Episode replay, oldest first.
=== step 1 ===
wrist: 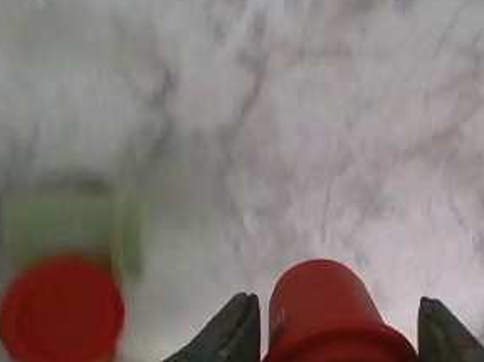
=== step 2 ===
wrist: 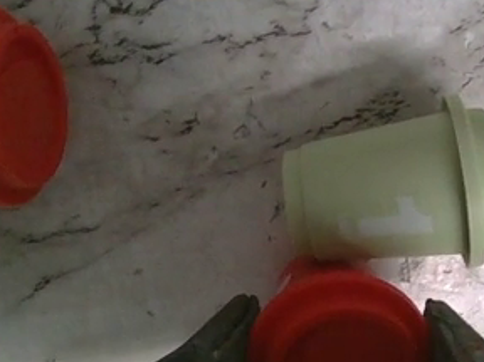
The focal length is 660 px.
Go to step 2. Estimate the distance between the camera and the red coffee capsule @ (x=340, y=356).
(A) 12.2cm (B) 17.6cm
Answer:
A
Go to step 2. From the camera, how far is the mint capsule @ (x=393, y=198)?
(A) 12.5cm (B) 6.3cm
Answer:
A
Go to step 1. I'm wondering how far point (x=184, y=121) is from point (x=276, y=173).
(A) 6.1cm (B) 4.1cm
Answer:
B
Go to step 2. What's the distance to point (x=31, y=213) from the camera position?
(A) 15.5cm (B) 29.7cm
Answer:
A
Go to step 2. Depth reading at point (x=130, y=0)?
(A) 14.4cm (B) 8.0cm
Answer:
A
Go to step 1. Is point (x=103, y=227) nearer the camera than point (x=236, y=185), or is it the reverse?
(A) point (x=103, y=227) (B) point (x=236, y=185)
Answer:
A
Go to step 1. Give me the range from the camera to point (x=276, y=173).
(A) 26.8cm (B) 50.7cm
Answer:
A
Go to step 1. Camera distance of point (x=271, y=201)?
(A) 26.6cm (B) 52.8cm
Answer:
A
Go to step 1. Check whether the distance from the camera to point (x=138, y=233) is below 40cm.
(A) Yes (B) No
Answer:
A
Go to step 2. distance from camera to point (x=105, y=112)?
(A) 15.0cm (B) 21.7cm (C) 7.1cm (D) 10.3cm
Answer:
A
